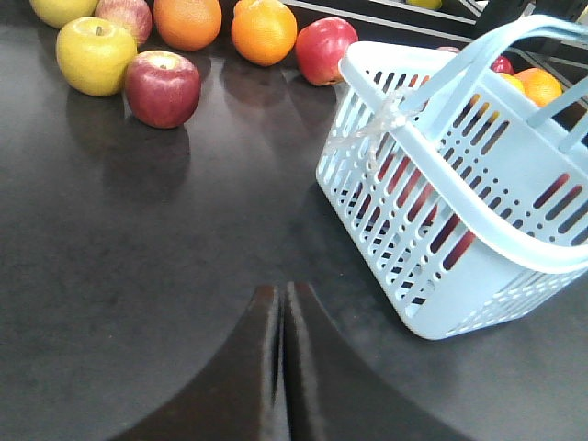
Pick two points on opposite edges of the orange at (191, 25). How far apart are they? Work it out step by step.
True size ~ 8.6 cm
Endpoints: (156, 25), (220, 25)
Size in the image = 220 - 156 = 64 px
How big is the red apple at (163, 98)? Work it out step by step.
True size ~ 8.2 cm
Endpoints: (163, 50), (163, 128)
Size in the image = 128 - 50 = 78 px
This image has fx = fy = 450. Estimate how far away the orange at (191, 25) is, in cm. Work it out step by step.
Depth = focal length * true size / size in the image = 450 * 8.6 / 64 = 60.5 cm
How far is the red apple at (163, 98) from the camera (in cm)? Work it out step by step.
Depth = focal length * true size / size in the image = 450 * 8.2 / 78 = 47.3 cm
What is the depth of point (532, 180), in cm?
46.1
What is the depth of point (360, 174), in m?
0.425
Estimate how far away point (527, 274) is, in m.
0.320
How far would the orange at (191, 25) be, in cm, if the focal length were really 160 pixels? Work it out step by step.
Depth = focal length * true size / size in the image = 160 * 8.6 / 64 = 21.5 cm
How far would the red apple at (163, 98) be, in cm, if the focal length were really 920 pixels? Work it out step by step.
Depth = focal length * true size / size in the image = 920 * 8.2 / 78 = 96.7 cm
